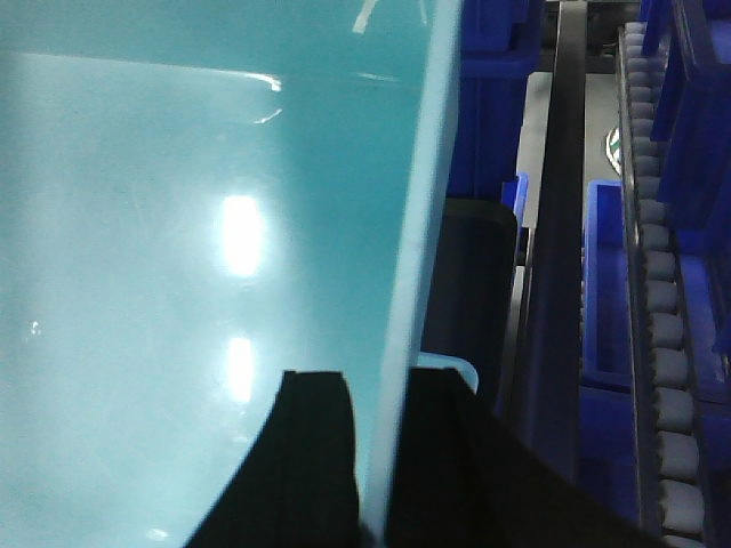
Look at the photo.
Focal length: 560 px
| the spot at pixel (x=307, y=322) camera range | 214mm |
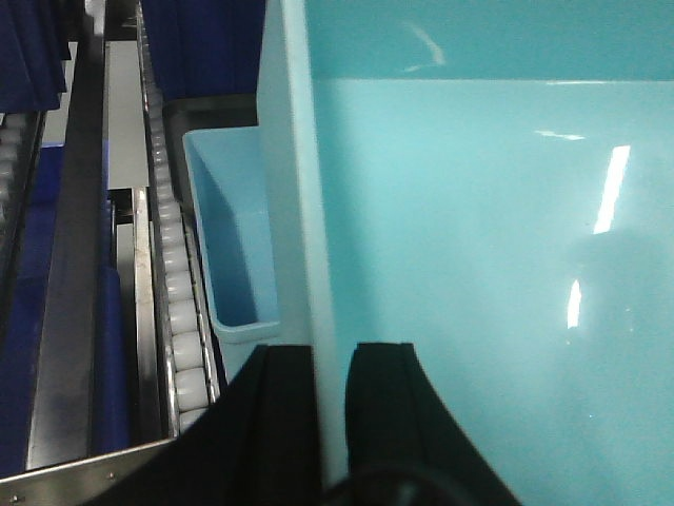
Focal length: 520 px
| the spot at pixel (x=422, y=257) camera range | 207mm |
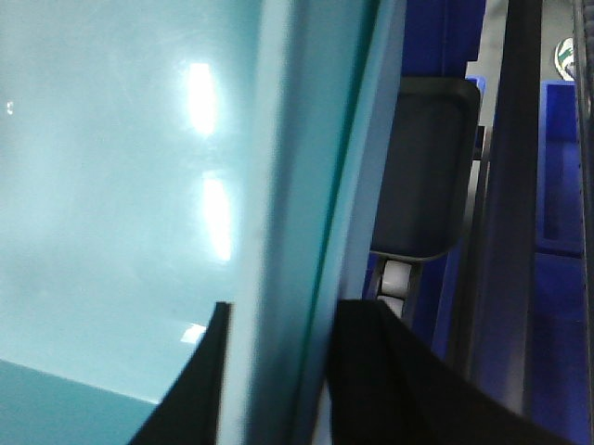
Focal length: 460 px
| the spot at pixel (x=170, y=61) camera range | 179mm |
